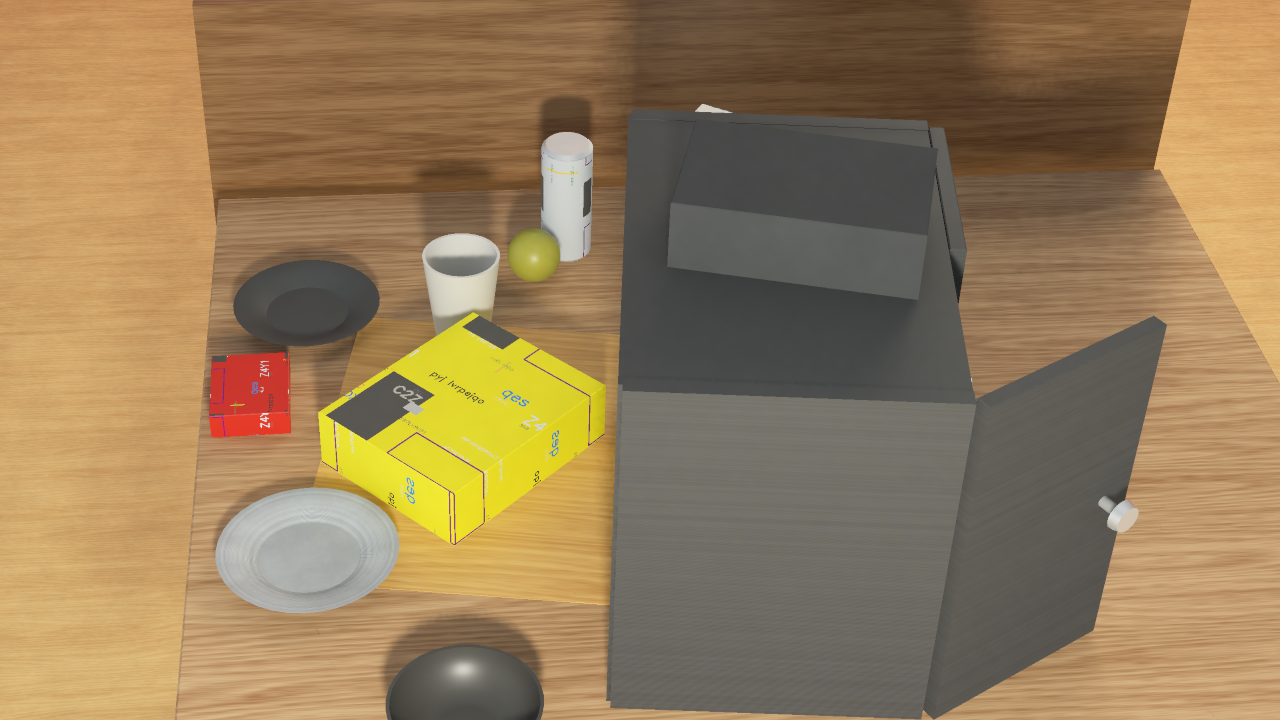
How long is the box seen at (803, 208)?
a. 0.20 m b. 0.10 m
a

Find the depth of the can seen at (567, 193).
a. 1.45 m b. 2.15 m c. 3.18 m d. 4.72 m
b

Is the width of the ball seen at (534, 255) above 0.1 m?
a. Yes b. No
b

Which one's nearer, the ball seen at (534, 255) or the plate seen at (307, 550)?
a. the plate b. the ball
a

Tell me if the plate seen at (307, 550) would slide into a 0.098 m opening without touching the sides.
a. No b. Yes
a

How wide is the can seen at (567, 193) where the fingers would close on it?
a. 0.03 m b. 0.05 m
b

